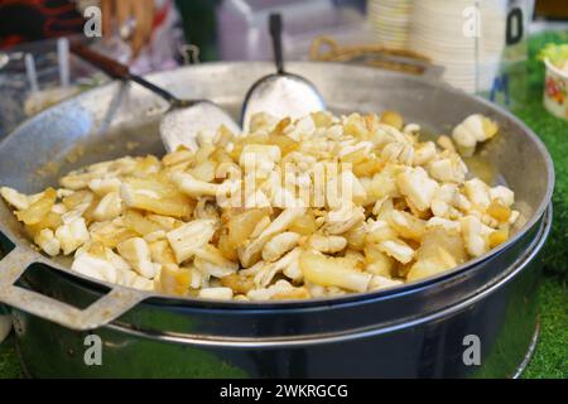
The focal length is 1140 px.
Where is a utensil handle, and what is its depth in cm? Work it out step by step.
Pixel: (118, 70)
Endpoints: (71, 44), (178, 101)
Size in pixels = √((178 − 71)² + (101 − 44)²) = 121 px
True size ≈ 17.0 cm
Depth = focal length × true size ÷ size in pixels = 1140 × 17.0 ÷ 121 = 160.2 cm
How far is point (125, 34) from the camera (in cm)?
201.9
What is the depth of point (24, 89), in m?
1.75
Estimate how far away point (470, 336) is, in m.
1.20
